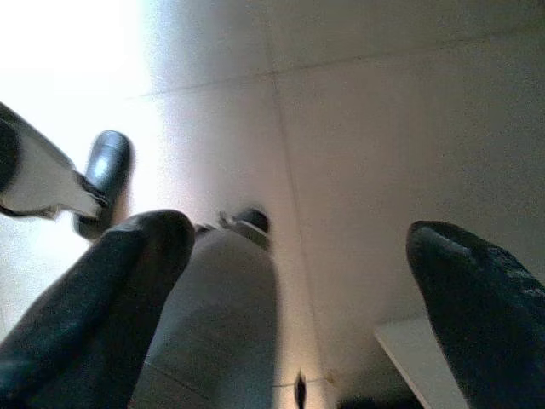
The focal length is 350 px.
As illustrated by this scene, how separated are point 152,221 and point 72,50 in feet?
2.147

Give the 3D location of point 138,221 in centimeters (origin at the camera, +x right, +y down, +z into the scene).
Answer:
(-3.0, 0.5, 7.7)

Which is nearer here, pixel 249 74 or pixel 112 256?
pixel 112 256

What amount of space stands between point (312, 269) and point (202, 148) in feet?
0.970

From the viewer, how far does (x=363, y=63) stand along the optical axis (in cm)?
59.1

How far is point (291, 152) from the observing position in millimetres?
607

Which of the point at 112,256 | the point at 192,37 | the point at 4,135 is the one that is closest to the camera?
the point at 112,256

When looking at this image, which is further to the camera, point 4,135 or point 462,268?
point 4,135

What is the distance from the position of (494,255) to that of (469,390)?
0.030 metres

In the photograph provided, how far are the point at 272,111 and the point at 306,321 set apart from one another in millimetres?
394

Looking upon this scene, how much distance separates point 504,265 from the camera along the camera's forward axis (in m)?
0.067

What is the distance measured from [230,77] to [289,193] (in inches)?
8.94

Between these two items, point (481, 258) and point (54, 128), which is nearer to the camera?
point (481, 258)

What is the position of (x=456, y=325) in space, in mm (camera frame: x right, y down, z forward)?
(41, 28, 77)

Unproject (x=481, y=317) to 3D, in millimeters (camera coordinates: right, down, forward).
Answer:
(41, 23, 68)

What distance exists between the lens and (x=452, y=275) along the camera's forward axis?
77 mm

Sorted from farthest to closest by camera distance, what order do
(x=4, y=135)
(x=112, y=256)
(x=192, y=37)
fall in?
(x=192, y=37)
(x=4, y=135)
(x=112, y=256)

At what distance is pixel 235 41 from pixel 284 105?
136mm

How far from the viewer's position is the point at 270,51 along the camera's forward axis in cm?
58.9

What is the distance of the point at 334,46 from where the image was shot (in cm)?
58.8

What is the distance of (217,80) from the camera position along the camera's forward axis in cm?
59.5

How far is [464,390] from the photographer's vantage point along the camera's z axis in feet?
0.246

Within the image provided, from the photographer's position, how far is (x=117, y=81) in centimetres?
59.5
